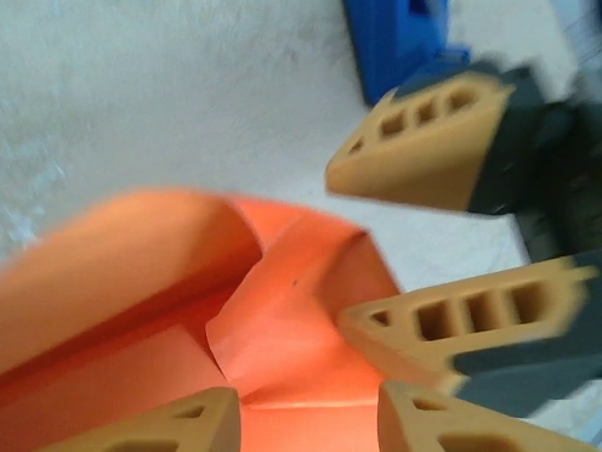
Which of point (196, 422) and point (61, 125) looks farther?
point (61, 125)

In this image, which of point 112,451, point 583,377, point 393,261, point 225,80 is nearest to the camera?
point 112,451

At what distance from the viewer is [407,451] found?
68 mm

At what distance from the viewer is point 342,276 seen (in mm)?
151

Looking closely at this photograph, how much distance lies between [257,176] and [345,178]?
0.150 m

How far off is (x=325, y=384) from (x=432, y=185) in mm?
83

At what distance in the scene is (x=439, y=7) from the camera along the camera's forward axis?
13.54 inches

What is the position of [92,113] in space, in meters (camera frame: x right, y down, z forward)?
(-0.121, -0.065, 0.275)

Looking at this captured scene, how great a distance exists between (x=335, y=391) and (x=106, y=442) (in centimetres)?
8.9

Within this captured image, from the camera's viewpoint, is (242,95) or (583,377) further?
(242,95)

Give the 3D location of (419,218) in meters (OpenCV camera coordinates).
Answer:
(0.092, -0.006, 0.369)

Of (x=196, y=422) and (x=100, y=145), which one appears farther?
(x=100, y=145)

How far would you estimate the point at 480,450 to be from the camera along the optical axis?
7.2cm

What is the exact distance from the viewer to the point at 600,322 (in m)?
0.108

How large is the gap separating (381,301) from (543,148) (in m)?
0.084

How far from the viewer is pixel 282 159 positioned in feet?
1.068

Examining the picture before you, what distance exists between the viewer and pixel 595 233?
14.0 centimetres

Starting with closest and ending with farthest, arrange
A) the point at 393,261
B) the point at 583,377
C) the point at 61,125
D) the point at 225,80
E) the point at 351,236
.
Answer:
the point at 583,377 → the point at 351,236 → the point at 61,125 → the point at 225,80 → the point at 393,261

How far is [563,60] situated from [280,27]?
34.7cm

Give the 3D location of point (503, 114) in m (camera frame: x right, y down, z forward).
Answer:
(0.065, -0.036, 0.152)

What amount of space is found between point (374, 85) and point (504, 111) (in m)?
0.219

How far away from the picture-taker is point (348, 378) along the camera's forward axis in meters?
0.147

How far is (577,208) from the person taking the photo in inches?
5.85
